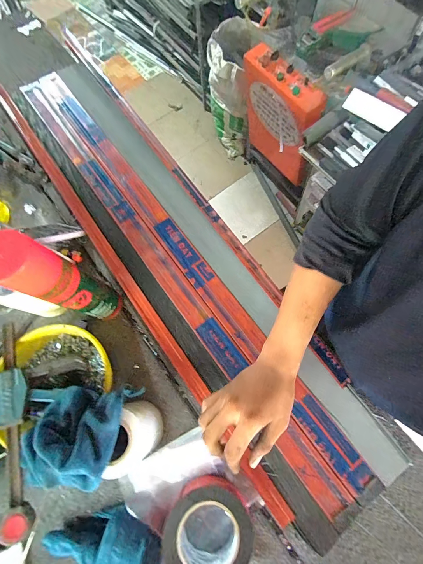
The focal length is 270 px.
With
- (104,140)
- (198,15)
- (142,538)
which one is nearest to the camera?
(142,538)

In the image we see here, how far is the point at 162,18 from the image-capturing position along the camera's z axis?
1860mm

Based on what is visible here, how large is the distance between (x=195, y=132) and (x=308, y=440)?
7.087 feet

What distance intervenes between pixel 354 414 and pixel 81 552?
1.494ft

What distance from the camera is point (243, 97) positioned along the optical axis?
152.4 cm

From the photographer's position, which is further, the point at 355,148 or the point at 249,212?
the point at 249,212

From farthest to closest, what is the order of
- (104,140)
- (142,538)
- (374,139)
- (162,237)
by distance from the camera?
(374,139)
(104,140)
(162,237)
(142,538)

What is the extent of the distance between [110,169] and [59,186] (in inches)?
4.52

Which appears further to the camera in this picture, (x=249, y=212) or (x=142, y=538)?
(x=249, y=212)

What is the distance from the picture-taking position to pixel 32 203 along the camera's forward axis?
0.637 meters

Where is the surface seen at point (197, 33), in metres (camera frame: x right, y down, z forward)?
(-0.072, -1.454, 1.640)

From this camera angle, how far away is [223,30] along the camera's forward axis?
4.802 ft

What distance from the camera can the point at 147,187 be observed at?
0.608m

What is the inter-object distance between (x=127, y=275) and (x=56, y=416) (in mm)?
253

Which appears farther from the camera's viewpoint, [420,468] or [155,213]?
[155,213]

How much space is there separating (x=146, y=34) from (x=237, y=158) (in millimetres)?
1230

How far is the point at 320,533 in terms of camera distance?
0.373 meters

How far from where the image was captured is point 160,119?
6.841 ft

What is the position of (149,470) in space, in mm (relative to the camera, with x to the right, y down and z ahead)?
(-94, 294, 423)

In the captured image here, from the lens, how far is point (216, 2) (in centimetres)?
149.2

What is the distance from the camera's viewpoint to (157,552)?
37.0cm

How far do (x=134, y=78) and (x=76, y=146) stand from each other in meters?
2.079

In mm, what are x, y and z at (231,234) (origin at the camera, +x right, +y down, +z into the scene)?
(44, -96, 563)
